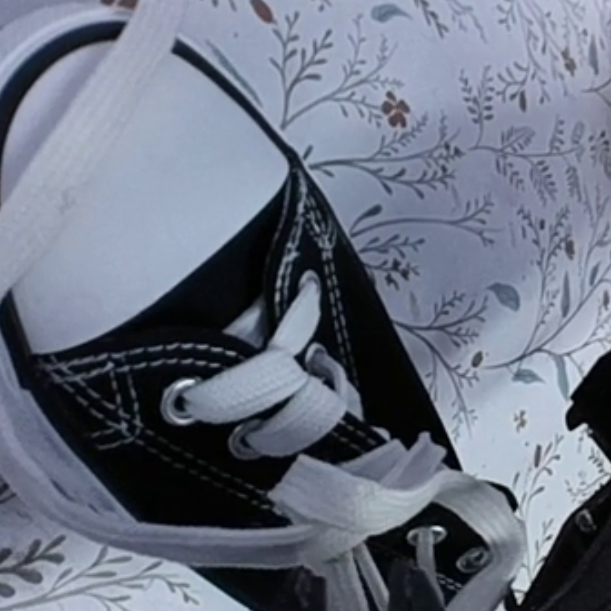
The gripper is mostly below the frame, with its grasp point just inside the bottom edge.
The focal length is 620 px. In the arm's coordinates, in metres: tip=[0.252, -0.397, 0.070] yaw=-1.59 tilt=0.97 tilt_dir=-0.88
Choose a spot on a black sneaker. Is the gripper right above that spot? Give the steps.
Black sneaker: at (200, 342)
Going straight down, the gripper lands at: (235, 549)
Gap right in the picture ≈ -0.015 m
Gap up in the picture ≈ 0.042 m
Picture right, in the arm's axes = (cos(yaw), sin(yaw)) = (cos(-1.59), sin(-1.59)) = (-0.019, -1.000)
Picture up, in the arm's axes = (-sin(yaw), cos(yaw)) = (1.000, -0.019)
Move = gap right × picture right + gap up × picture up = -0.015 × (-0.019, -1.000) + 0.042 × (1.000, -0.019) = (0.042, 0.014) m
New position = tip + move = (0.252, -0.397) + (0.042, 0.014) = (0.294, -0.383) m
Distance to move = √(0.042² + 0.014²) = 0.044 m
Lined up (within 0.02 m)? 0.044 ≥ 0.02, so no
